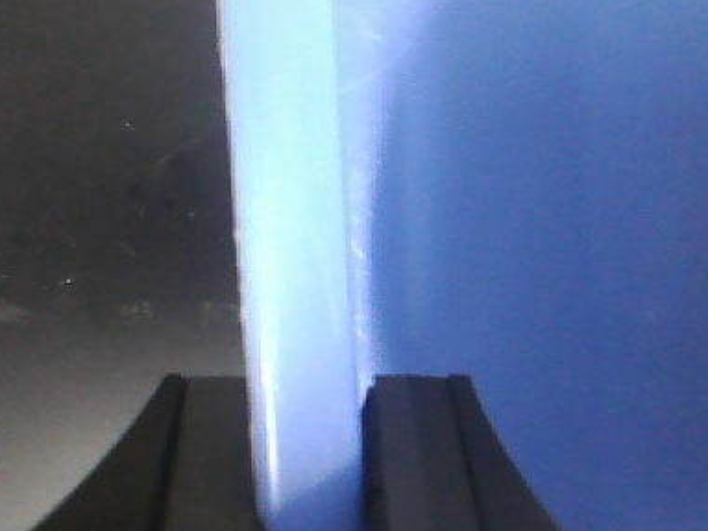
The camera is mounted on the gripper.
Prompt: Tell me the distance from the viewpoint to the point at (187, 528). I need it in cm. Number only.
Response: 8.2

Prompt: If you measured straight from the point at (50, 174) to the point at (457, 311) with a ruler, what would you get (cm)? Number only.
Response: 18.9

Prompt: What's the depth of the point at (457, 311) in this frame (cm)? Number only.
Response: 19.6

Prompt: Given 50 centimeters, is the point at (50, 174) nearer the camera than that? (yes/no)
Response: yes

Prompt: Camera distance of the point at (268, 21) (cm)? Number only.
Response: 9.6

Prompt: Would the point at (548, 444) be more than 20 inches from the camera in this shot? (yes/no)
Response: no

